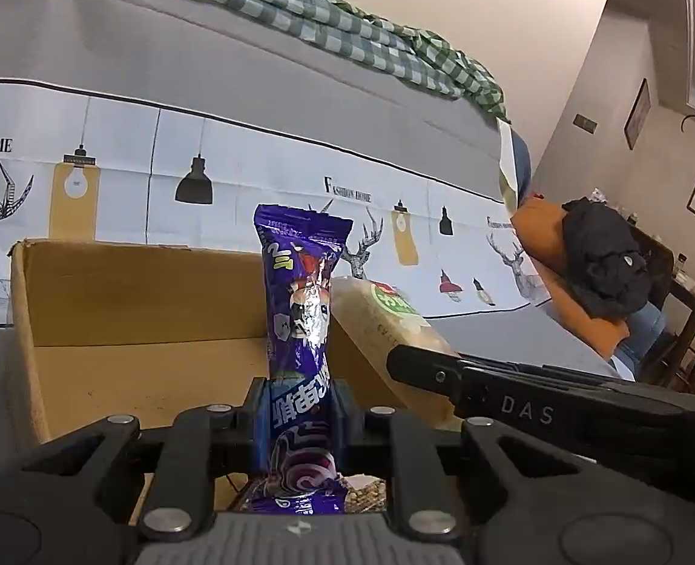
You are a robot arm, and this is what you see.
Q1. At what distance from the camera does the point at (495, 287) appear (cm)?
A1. 109.3 centimetres.

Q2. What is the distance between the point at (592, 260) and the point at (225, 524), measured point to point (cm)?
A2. 134.4 centimetres.

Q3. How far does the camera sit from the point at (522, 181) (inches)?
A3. 58.6 inches.

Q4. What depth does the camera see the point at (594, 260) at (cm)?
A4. 118.0 centimetres.

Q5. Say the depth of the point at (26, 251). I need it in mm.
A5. 255 millimetres.

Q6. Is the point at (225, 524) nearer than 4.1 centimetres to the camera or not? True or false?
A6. False.

